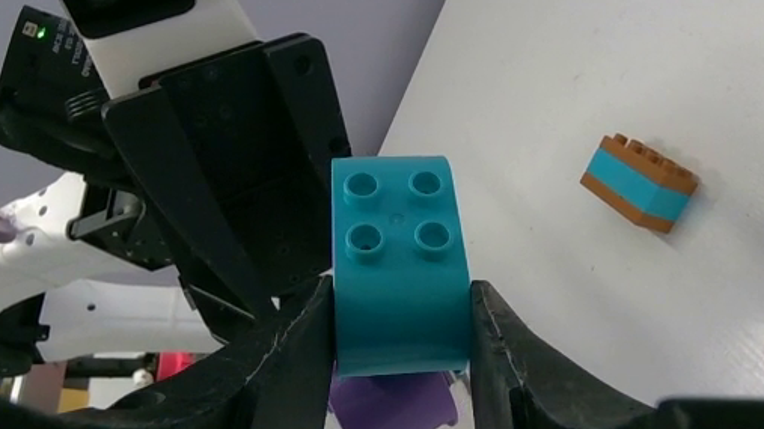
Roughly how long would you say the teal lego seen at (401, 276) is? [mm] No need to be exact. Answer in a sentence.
Based on the photo, the length of the teal lego seen at (401, 276) is estimated at 55 mm.
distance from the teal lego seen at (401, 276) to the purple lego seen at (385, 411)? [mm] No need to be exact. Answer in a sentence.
The direct distance between the teal lego seen at (401, 276) and the purple lego seen at (385, 411) works out to 46 mm.
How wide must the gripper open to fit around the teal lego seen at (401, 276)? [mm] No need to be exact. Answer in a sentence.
The real-world width of the teal lego seen at (401, 276) is close to 31 mm.
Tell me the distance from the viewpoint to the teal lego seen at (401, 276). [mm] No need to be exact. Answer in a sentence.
From where the picture was taken, the teal lego seen at (401, 276) is about 137 mm away.
